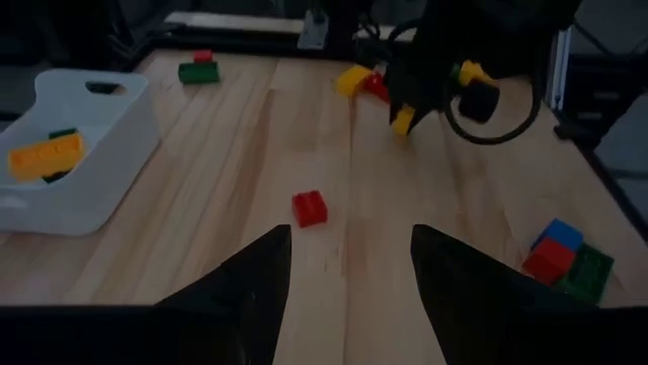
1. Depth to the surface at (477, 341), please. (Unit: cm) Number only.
6.9
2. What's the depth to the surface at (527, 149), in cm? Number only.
47.3
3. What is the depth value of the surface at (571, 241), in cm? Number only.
32.3
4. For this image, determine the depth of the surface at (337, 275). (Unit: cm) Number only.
32.3
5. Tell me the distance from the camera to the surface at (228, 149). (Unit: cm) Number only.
44.4
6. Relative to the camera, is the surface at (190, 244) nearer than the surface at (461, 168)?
Yep.
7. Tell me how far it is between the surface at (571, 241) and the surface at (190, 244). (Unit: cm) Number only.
38.5
